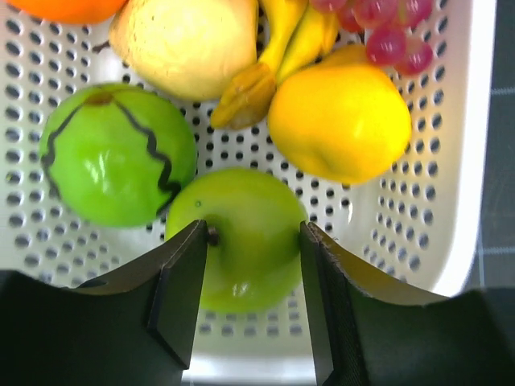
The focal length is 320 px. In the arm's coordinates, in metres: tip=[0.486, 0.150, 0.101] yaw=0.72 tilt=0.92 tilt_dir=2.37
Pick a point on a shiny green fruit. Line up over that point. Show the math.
Shiny green fruit: at (251, 211)
Spot straight below the gripper: (252, 230)
Offset right in the image ≈ 0.000 m
Offset up in the image ≈ 0.009 m
Image right, in the arm's axes = (cos(yaw), sin(yaw)) = (cos(0.72), sin(0.72)) = (0.752, 0.659)
Image up, in the arm's axes = (-sin(yaw), cos(yaw)) = (-0.659, 0.752)
Move = offset right × image right + offset up × image up = 0.000 × (0.752, 0.659) + 0.009 × (-0.659, 0.752) = (-0.006, 0.007) m
Goal = tip + move = (0.486, 0.150) + (-0.006, 0.007) = (0.480, 0.157) m
Length of the move = √((-0.006)² + 0.007²) = 0.009 m
Lined up before moving (within 0.02 m)? 0.009 < 0.02, so yes
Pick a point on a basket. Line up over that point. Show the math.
Basket: at (408, 221)
Spot straight below the gripper: (252, 230)
Offset right in the image ≈ 0.079 m
Offset up in the image ≈ 0.004 m
Image right, in the arm's axes = (cos(yaw), sin(yaw)) = (cos(0.72), sin(0.72)) = (0.752, 0.659)
Image up, in the arm's axes = (-sin(yaw), cos(yaw)) = (-0.659, 0.752)
Move = offset right × image right + offset up × image up = 0.079 × (0.752, 0.659) + 0.004 × (-0.659, 0.752) = (0.057, 0.055) m
Goal = tip + move = (0.486, 0.150) + (0.057, 0.055) = (0.543, 0.205) m
Length of the move = √(0.057² + 0.055²) = 0.079 m
Lined up before moving (within 0.02 m)? 0.079 ≥ 0.02, so no
